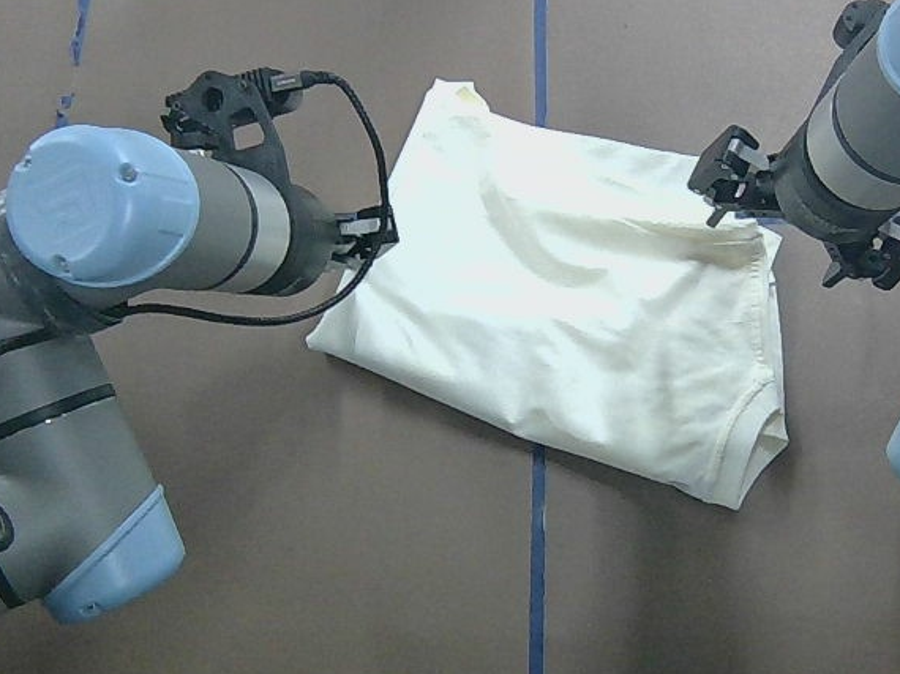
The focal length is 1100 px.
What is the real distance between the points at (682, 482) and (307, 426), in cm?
28.5
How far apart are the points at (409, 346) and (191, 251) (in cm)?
28.0
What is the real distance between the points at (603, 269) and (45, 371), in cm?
42.2
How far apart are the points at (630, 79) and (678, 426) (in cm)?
31.9
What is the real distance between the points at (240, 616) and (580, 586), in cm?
24.3
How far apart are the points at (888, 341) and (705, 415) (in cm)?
16.5
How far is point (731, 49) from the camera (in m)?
0.961
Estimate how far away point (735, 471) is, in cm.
79.6
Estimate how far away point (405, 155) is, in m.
0.902
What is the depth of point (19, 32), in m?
0.956
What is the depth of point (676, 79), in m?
0.943
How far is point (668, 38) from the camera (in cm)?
96.8
